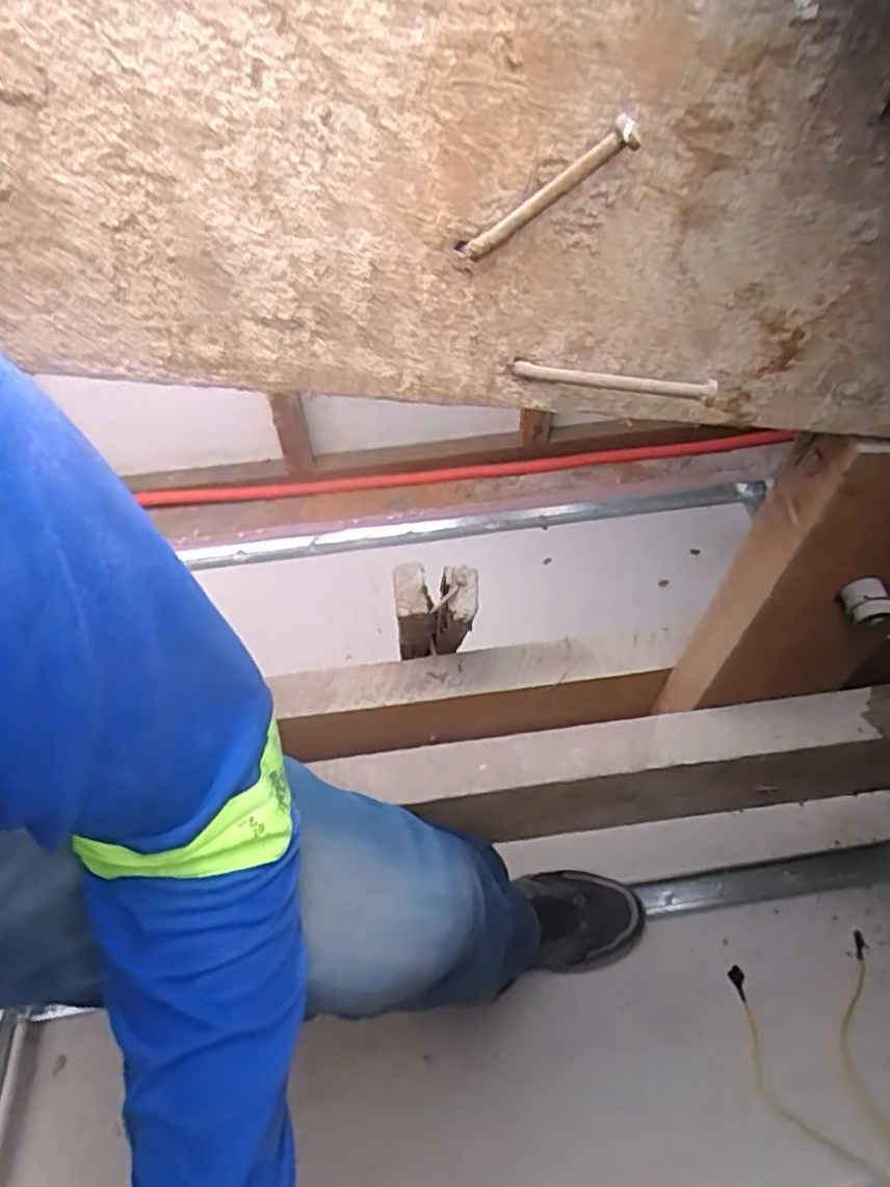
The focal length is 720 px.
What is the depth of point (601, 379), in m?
0.266
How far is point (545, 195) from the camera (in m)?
0.214
